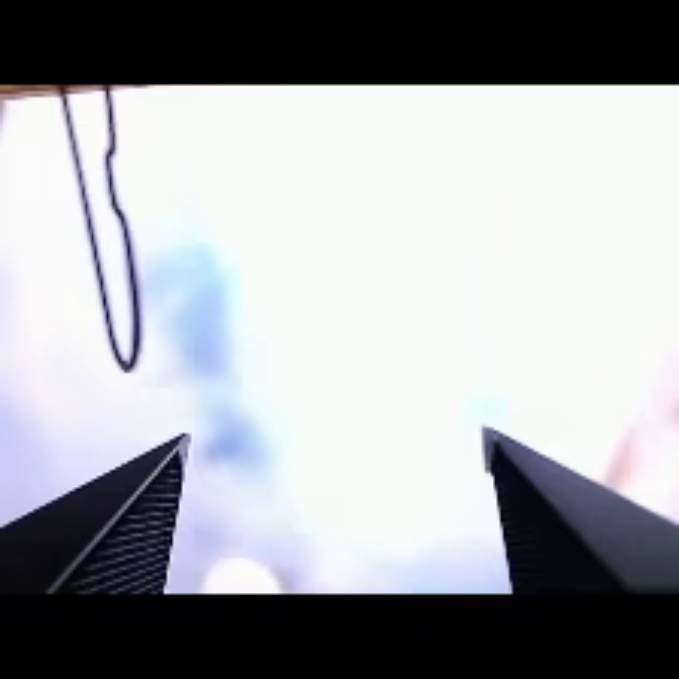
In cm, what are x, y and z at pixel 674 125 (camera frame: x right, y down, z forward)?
(15.9, -10.0, 32.4)

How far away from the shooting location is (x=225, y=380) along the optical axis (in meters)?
0.37

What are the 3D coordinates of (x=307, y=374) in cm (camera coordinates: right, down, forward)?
(-0.4, 1.2, 36.5)

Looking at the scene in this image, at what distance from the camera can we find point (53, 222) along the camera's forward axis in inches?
15.09

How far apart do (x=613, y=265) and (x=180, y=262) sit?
20.9 cm

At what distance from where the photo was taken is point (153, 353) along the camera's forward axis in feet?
1.25

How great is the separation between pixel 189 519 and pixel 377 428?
0.11 meters

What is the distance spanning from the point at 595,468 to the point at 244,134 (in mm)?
234

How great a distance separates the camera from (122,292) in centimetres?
38.0

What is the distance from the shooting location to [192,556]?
1.260ft

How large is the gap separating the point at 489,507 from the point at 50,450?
0.766 feet

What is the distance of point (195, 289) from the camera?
1.222ft

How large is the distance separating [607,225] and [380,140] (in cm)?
11.2

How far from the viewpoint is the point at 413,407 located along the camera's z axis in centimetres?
35.6

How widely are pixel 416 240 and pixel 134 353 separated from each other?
156mm

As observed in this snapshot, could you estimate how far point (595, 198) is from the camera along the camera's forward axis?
13.05 inches

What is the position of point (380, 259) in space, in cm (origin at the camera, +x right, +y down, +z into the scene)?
(3.1, -4.5, 35.3)

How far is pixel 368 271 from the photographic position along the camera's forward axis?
0.35 meters
